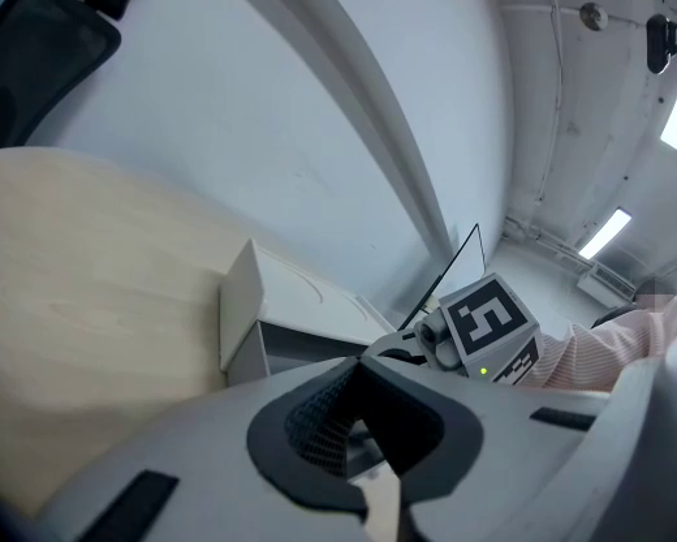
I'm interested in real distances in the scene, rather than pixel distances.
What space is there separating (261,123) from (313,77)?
262 millimetres

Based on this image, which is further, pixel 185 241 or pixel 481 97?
pixel 481 97

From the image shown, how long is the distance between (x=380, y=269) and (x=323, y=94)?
45.36 inches

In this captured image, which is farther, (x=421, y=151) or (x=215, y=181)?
(x=421, y=151)

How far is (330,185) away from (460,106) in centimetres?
92.4

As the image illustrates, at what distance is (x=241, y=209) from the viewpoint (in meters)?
0.687

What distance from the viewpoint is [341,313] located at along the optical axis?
0.278m

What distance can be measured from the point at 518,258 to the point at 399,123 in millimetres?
3923

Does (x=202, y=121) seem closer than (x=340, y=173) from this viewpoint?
Yes

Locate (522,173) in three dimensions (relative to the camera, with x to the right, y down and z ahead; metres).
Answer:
(2.405, -1.253, 1.739)

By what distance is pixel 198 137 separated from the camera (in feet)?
1.555

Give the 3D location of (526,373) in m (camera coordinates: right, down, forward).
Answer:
(0.158, 0.093, 0.116)

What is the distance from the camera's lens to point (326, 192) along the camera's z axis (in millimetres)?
849

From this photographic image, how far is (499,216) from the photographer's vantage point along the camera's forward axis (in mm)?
2314

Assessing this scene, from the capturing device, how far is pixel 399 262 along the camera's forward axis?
5.135 feet

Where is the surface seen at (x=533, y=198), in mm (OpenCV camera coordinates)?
(2773, -1000, 1906)

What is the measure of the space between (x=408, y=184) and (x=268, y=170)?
85.3 cm

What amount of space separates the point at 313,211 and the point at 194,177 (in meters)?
0.495

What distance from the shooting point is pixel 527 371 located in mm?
115

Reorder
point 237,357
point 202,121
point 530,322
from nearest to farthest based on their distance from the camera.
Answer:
point 530,322 → point 237,357 → point 202,121

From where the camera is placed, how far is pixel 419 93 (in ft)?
2.016

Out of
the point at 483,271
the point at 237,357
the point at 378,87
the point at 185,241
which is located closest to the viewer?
the point at 237,357

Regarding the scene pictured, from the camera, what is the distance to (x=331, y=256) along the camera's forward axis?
1093 mm
